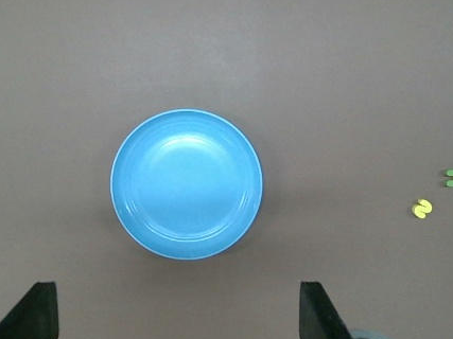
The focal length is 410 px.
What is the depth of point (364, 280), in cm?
56.4
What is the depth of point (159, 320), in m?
0.566
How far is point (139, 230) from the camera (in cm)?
54.4
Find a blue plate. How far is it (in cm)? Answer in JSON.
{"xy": [187, 171], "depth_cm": 55.2}
